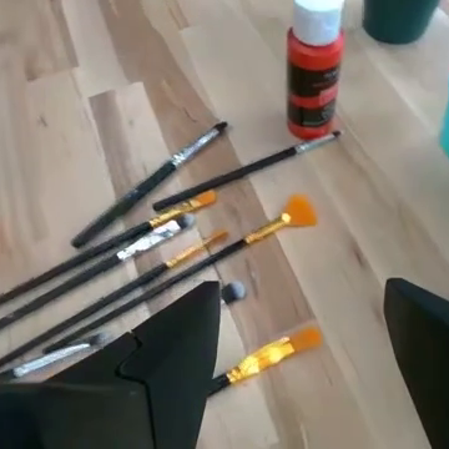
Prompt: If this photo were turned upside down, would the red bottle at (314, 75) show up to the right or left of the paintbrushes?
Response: left

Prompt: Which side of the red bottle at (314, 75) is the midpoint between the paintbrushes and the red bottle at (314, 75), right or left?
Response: left

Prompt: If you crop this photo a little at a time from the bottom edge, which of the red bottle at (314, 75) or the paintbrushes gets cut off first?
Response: the paintbrushes

